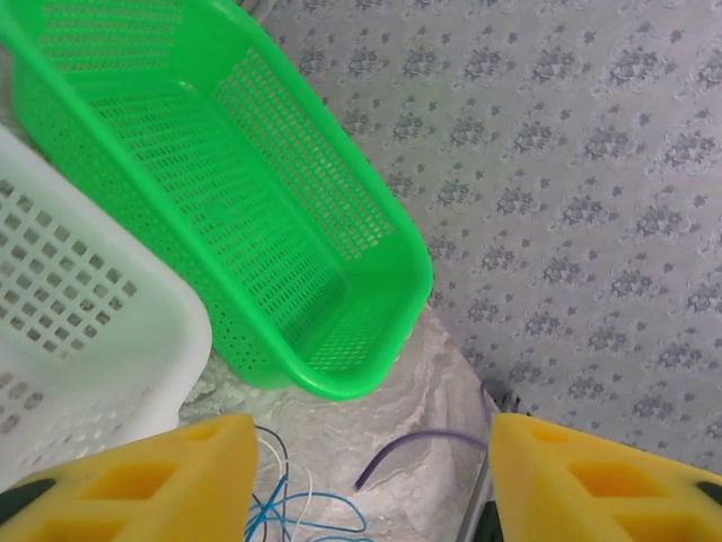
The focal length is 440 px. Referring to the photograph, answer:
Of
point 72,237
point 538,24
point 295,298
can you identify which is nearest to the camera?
point 72,237

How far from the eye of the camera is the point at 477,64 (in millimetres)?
573

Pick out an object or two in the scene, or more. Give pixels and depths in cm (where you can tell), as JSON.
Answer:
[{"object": "green basket", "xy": [340, 378], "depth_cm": 31.1}, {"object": "mauve strand", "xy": [426, 435]}]

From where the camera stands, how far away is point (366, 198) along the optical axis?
0.48 meters

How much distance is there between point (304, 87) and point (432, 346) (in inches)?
13.85

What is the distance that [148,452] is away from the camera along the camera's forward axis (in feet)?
0.24

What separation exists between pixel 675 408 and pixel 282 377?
57.3 centimetres

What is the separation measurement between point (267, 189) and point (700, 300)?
545mm

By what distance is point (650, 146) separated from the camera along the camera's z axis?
52.0 centimetres

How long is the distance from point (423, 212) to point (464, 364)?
23.0 centimetres

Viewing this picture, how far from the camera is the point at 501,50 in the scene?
1.824ft

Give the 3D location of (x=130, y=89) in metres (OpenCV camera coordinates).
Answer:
(-0.223, -0.171, 0.413)

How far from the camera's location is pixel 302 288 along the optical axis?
45.5cm

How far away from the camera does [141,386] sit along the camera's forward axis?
0.21m

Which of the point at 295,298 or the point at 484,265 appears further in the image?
the point at 484,265

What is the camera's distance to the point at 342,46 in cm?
64.5

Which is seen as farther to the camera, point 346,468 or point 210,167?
point 210,167

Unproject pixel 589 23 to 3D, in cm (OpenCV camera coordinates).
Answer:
(25.8, -28.8, 50.7)
